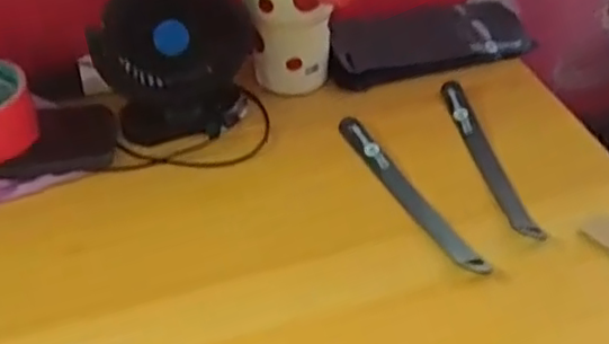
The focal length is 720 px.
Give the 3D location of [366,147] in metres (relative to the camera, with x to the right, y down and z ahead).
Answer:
(0.053, -0.021, 0.617)

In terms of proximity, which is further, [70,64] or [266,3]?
[70,64]

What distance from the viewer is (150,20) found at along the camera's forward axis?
580 millimetres

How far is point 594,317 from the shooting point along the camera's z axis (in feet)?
1.588

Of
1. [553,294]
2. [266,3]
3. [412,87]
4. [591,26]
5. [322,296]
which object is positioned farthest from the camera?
[591,26]

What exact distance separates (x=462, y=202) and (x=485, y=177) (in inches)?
1.46

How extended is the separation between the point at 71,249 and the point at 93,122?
0.472 feet

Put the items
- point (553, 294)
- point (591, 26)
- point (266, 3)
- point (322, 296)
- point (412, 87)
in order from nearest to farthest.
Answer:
point (553, 294) → point (322, 296) → point (266, 3) → point (412, 87) → point (591, 26)

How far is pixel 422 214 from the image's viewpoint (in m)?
0.557

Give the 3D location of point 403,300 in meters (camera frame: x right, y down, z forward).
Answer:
(0.073, 0.094, 0.524)

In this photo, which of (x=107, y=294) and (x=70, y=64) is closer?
(x=107, y=294)

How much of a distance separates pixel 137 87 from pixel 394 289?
0.274 m

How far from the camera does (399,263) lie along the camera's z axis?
0.536 meters

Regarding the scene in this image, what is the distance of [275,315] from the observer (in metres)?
0.543

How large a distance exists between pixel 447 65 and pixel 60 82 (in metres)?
0.374

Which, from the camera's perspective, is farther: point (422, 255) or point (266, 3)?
point (266, 3)

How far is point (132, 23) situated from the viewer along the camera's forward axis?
57.8 cm

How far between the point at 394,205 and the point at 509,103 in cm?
16.4

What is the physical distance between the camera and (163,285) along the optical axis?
0.551 metres

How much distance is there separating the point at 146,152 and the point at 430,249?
25.5cm

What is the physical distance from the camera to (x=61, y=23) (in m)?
0.665

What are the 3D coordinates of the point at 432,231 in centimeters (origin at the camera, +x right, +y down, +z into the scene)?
(9.8, 4.5, 54.5)

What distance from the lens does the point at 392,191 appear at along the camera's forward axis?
57.8 centimetres
